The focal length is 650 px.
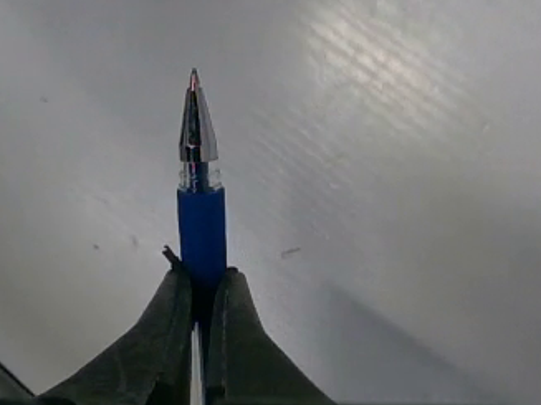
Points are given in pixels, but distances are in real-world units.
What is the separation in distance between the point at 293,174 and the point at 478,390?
90 millimetres

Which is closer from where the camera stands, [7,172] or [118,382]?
[118,382]

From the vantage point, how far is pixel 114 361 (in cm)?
9.1

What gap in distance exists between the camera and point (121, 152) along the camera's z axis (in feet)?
0.77

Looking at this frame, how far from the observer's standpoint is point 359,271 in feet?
0.70

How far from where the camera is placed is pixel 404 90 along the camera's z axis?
20.7cm

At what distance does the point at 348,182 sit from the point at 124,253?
8.6 cm

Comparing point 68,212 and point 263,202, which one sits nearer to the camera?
point 263,202

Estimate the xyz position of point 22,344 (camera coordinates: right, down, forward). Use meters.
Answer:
(-0.098, 0.056, 0.250)

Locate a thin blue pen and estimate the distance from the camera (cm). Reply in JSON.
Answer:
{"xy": [201, 225], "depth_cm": 13.4}

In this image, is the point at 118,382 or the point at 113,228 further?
the point at 113,228

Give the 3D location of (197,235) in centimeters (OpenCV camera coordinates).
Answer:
(-1.5, 0.7, 13.5)

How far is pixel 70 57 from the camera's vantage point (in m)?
0.24

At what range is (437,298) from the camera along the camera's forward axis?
20.8 cm

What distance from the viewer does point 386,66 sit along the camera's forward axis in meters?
0.21

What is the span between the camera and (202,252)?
13.6 centimetres

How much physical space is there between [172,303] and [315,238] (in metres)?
0.10
